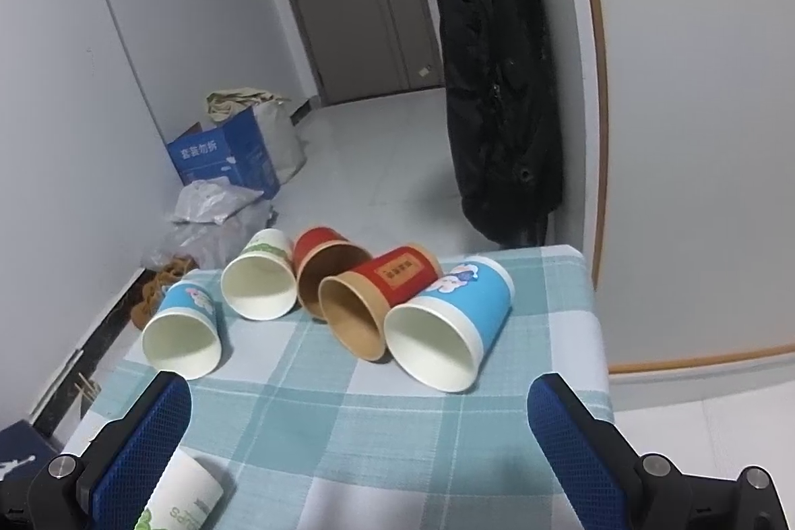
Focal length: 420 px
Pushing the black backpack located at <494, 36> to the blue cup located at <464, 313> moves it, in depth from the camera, closer
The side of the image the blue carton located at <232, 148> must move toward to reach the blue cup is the right.
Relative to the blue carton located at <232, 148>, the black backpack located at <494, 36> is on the right in the image.
